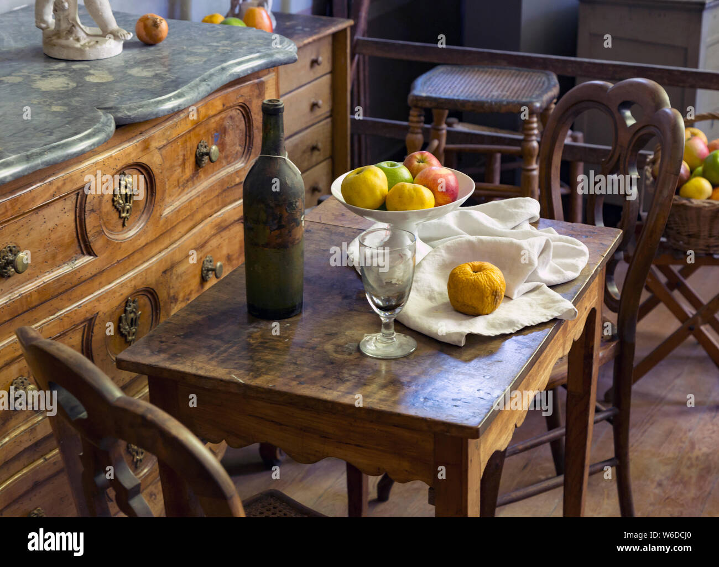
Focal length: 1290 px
[request] What's the depth of the dark green glass bottle in this frame?
[reply] 163 cm
[request] What depth would a depth sensor at the camera report for the glass foot?
[reply] 161 cm
[request] Camera-to-stemmed wine glass range?
[reply] 157 cm
